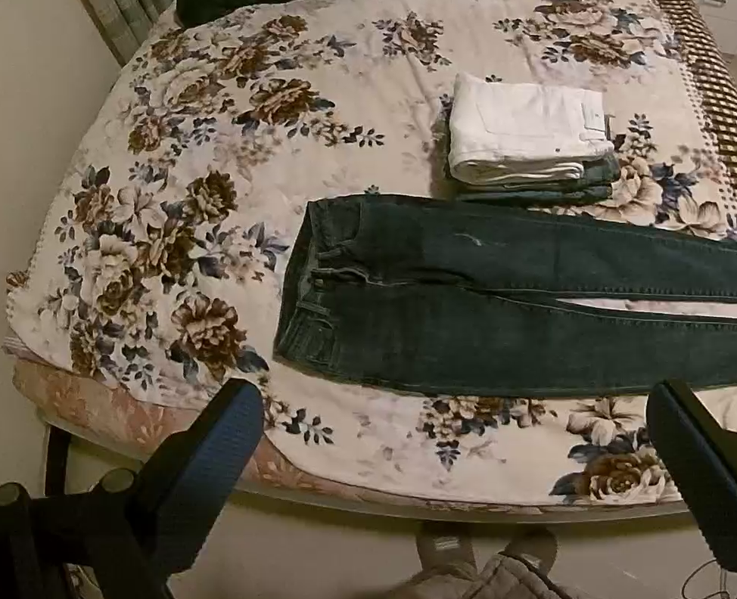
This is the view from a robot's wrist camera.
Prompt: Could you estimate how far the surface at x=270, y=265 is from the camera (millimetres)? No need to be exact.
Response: 816 mm.

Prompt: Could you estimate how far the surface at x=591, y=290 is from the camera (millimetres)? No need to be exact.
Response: 680 mm.

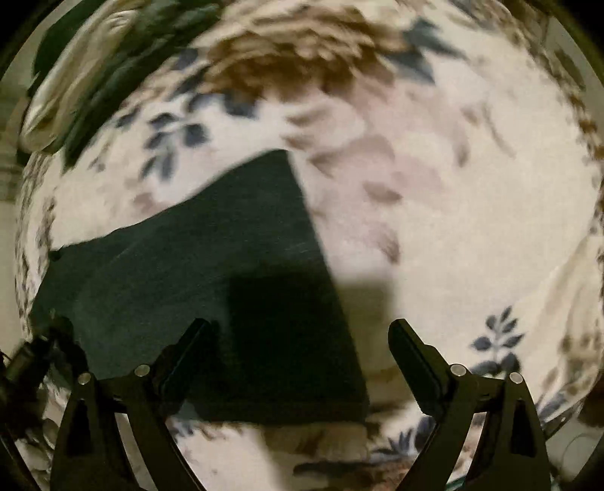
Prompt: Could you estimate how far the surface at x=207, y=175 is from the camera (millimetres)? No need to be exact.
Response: 108 mm.

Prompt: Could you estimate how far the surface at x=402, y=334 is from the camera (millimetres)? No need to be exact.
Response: 87 mm.

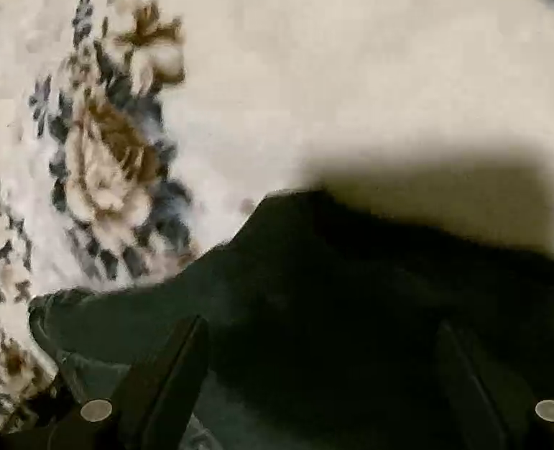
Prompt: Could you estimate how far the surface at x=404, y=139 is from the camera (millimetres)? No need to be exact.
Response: 138 mm.

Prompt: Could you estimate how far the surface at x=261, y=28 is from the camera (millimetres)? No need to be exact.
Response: 162 mm.

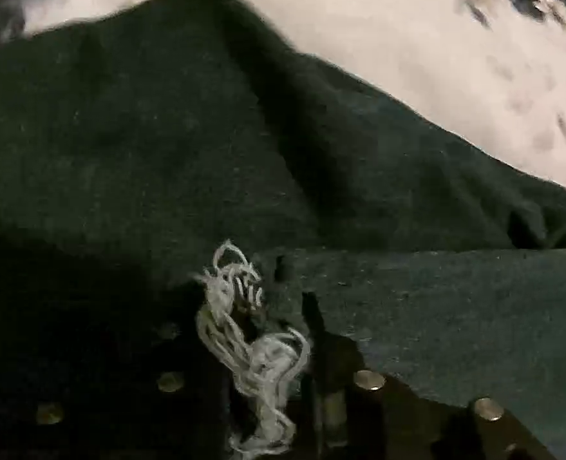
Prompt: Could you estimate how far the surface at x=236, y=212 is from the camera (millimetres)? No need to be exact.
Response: 136 mm.

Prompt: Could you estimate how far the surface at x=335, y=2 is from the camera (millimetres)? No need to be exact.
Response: 173 mm.

